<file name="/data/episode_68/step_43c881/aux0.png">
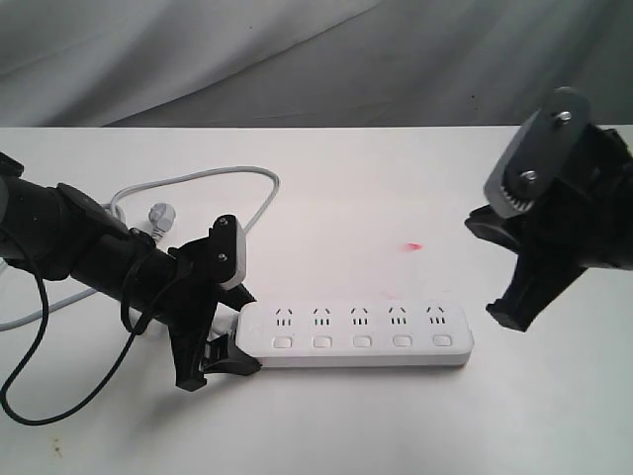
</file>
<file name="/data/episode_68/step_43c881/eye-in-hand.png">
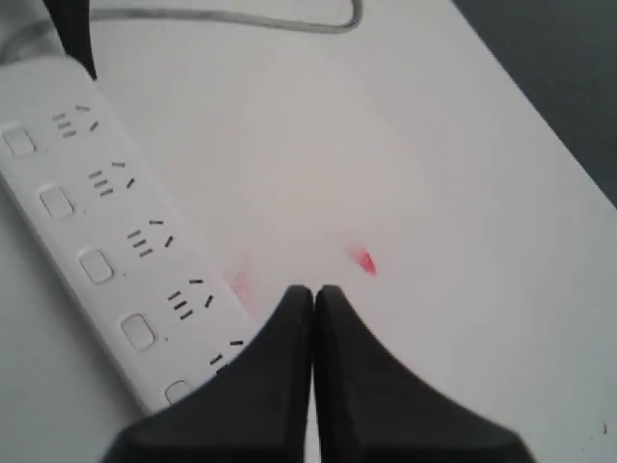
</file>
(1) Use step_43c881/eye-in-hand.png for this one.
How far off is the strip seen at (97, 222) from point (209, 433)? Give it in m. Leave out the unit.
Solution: 0.238
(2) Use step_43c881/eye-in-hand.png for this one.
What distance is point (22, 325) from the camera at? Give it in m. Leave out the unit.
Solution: 0.259
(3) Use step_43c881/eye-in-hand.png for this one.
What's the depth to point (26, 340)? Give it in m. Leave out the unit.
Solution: 0.257
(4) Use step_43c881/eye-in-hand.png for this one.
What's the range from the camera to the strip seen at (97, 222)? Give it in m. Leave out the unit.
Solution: 0.267
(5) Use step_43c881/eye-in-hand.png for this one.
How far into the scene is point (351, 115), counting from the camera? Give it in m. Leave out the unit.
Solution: 0.419
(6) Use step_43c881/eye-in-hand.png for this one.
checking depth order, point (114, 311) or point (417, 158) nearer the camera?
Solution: point (114, 311)
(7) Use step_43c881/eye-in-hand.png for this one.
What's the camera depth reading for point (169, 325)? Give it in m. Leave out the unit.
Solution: 0.261
